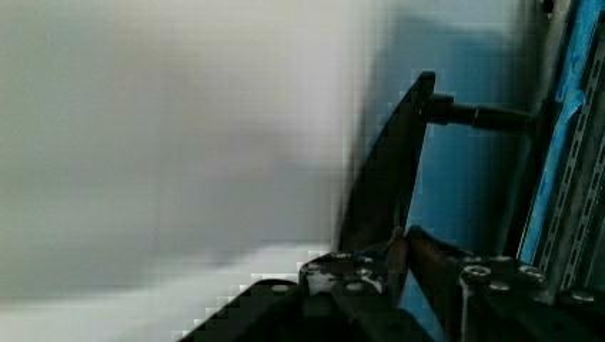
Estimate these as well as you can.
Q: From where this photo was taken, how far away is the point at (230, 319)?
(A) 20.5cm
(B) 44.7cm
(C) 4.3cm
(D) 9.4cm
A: D
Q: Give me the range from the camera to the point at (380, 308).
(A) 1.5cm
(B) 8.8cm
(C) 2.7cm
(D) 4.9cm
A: B
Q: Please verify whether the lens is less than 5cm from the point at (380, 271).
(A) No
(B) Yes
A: A
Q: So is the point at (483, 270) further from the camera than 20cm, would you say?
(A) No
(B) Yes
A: A
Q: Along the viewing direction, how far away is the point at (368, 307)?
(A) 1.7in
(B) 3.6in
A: B
